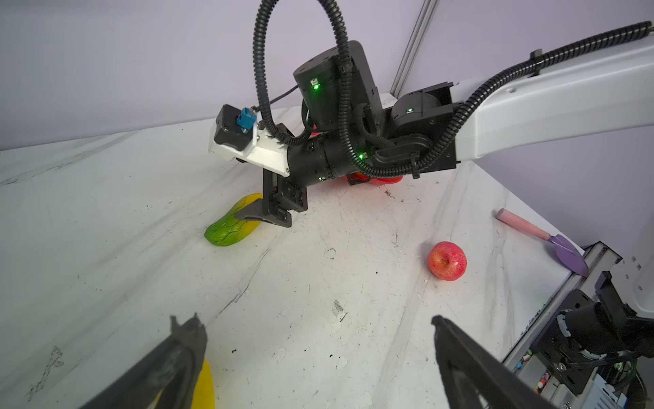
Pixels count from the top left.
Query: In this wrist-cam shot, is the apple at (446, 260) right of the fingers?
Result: yes
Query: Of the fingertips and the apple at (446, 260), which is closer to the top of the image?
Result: the apple at (446, 260)
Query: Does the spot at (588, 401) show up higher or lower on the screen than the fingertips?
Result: lower
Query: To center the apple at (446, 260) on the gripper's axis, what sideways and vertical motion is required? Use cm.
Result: right by 21.8 cm / down by 17.2 cm
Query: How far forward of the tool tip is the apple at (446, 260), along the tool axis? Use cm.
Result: about 24.5 cm
